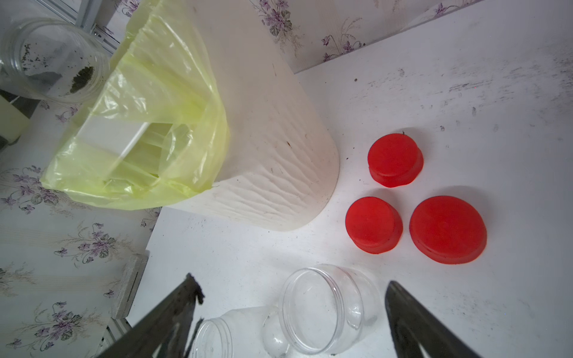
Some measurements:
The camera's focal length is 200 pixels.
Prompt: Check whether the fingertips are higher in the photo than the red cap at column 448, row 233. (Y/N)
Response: N.

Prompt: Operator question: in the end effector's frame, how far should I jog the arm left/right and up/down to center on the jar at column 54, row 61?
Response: Aligning the claw with the jar at column 54, row 61 in the gripper's frame takes 24.6 centimeters to the left and 9.6 centimeters up.

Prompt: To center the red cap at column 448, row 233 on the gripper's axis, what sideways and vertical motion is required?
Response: Move the gripper 17.0 centimeters to the right and 5.8 centimeters down.

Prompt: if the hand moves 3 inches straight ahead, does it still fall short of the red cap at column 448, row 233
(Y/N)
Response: Y

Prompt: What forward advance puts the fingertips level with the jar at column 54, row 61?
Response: About 17.3 centimeters along the axis.

